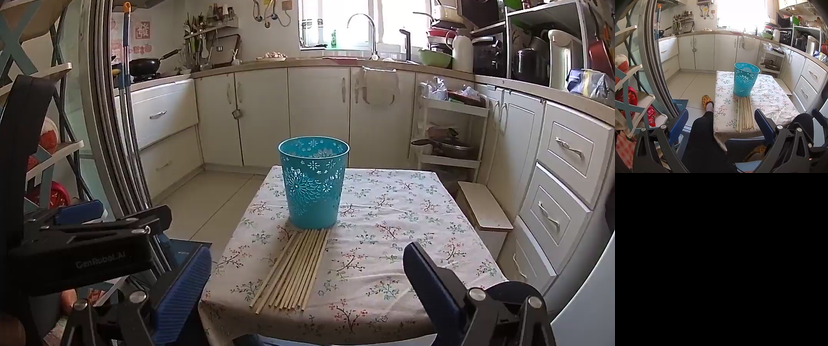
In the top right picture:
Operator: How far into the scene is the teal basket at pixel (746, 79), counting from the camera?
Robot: 14.2 inches
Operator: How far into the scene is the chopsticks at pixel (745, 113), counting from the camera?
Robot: 13.4 inches
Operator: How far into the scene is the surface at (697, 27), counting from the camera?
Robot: 56.3 inches
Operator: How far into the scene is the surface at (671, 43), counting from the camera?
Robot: 40.6 inches
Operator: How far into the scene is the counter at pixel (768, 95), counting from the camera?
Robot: 17.5 inches
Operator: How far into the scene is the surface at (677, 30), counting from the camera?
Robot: 52.9 inches
